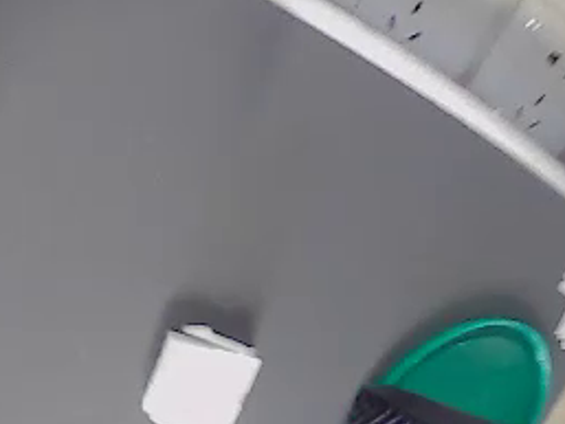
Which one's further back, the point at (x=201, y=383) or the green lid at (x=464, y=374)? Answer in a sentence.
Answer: Between the point at (x=201, y=383) and the green lid at (x=464, y=374), the greater distance from the camera belongs to the green lid.
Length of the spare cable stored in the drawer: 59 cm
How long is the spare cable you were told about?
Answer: The spare cable is 59 cm long.
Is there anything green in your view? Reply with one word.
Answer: Yes
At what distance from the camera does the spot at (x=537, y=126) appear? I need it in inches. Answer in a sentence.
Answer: From the viewpoint of this photo, the spot at (x=537, y=126) is 11.7 inches away.
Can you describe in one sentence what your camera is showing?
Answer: A grey surface with a white edge holds a small white block-like object and a rounded green item partly covered by something dark, with a pale, dark-flecked area beyond the edge.
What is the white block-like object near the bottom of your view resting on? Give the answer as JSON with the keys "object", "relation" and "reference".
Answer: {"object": "white block-like object", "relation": "on", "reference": "grey surface"}
